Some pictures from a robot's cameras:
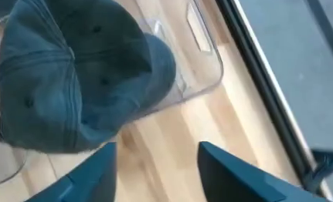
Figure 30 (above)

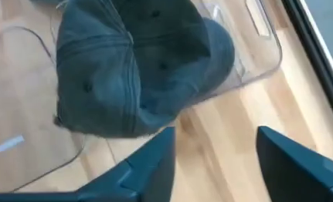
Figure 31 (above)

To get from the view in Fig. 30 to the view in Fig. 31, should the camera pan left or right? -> left
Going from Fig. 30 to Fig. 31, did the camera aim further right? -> no
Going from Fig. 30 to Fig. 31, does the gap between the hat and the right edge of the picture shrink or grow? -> shrink
